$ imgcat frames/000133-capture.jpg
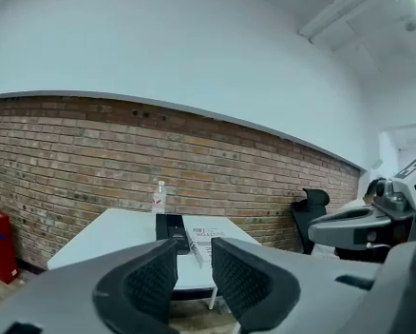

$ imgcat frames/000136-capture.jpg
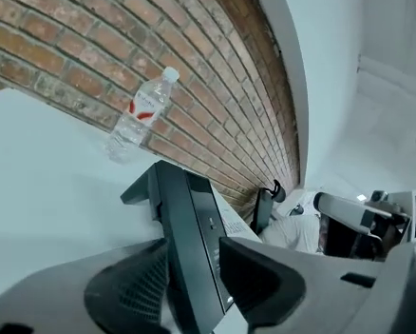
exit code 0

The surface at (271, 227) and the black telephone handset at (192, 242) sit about 114 centimetres from each other.
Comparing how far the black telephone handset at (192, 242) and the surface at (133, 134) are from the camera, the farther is the surface at (133, 134).
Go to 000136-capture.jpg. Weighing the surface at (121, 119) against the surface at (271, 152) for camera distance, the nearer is the surface at (121, 119).
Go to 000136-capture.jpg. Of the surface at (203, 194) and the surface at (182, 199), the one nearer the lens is the surface at (182, 199).
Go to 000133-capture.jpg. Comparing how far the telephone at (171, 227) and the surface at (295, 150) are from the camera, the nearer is the telephone at (171, 227).
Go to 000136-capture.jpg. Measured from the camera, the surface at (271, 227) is 107 centimetres away.
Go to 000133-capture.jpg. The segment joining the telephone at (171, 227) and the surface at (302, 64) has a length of 183 centimetres.
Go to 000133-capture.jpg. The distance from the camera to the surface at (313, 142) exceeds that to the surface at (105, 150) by 38 centimetres.
